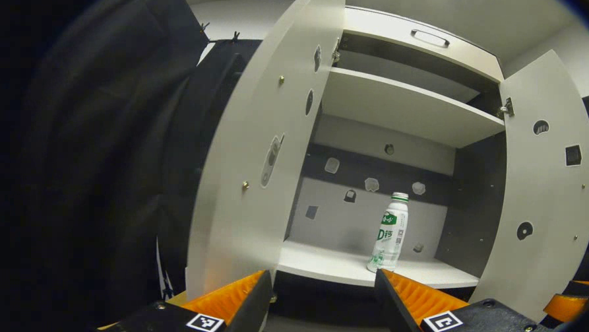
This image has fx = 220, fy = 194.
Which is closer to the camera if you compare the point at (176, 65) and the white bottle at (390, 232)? The white bottle at (390, 232) is in front.
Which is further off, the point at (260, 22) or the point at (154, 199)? The point at (260, 22) is farther.
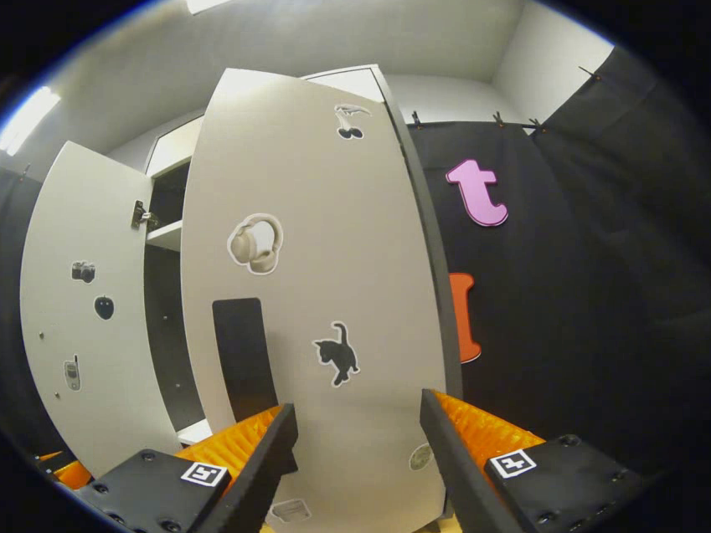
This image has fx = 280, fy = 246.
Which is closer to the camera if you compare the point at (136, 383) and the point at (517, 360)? The point at (136, 383) is in front.
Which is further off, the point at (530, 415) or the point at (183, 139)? The point at (530, 415) is farther.
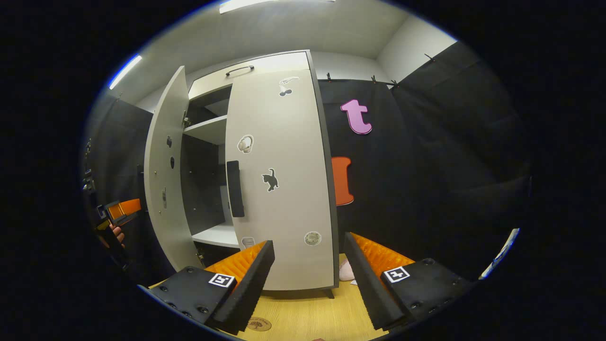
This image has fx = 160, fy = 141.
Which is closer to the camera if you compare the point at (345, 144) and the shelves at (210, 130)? The shelves at (210, 130) are in front.
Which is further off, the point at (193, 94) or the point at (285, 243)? The point at (193, 94) is farther.
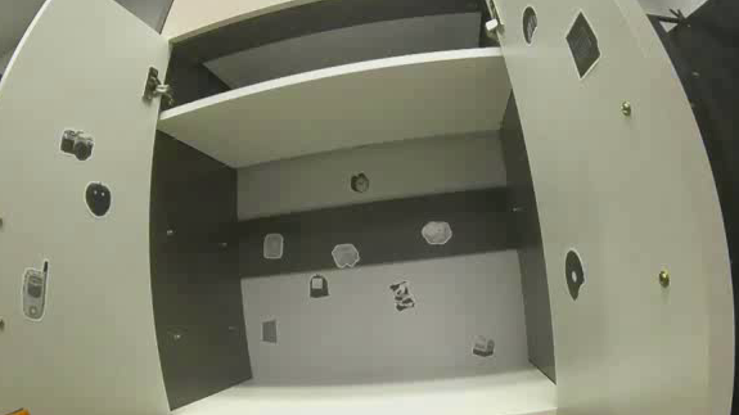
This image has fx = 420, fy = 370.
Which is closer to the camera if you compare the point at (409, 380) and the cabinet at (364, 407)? The cabinet at (364, 407) is in front.
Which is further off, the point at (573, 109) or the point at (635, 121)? The point at (573, 109) is farther.
